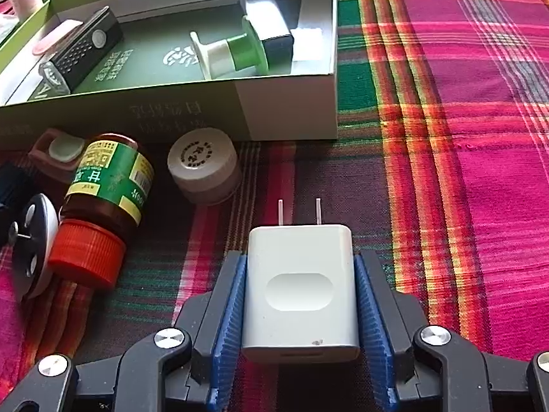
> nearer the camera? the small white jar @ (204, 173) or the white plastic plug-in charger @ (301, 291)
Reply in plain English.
The white plastic plug-in charger, I think.
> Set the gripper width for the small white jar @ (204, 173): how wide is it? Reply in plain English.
About 1.0 in.
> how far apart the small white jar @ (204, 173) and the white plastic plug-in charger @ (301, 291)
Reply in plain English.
Straight line: 2.3 in.
